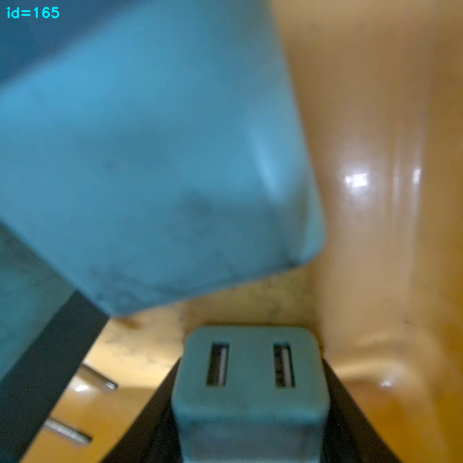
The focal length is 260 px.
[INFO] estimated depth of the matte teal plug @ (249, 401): 2.8 inches
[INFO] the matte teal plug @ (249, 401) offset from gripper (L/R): 0.1 inches to the left
